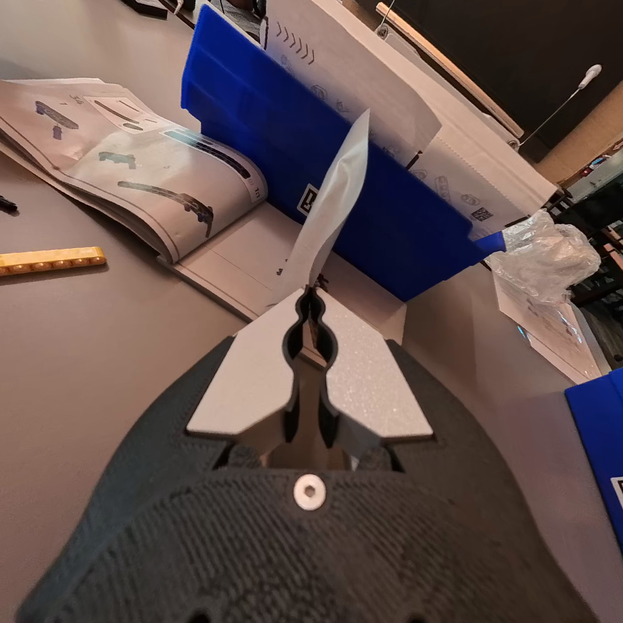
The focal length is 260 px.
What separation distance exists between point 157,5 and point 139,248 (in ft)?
1.464

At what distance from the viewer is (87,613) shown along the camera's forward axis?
0.037 metres

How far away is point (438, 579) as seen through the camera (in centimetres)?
4.0

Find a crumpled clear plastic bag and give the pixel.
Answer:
(546, 249)

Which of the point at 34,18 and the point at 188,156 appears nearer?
the point at 188,156

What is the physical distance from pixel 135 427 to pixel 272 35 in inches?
9.94

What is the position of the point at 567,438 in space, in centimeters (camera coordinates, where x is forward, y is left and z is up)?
(29.5, -28.9, -14.3)

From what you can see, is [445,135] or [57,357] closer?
[57,357]

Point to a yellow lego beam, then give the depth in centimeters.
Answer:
(50, 261), 13.9 centimeters

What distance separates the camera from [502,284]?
457 millimetres

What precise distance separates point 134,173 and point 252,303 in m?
0.118

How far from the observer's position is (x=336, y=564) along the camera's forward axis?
41 mm

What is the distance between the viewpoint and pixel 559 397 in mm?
337

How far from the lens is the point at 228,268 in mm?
197

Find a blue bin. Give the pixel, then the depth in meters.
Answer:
(286, 130), 0.212 meters

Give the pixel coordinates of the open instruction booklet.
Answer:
(152,162)

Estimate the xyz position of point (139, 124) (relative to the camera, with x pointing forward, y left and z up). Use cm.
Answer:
(23.1, 15.2, 16.6)

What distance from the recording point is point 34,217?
0.506 ft

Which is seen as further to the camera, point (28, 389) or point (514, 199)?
point (514, 199)

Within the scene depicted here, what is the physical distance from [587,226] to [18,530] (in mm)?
4362

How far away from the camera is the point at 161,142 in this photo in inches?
8.41
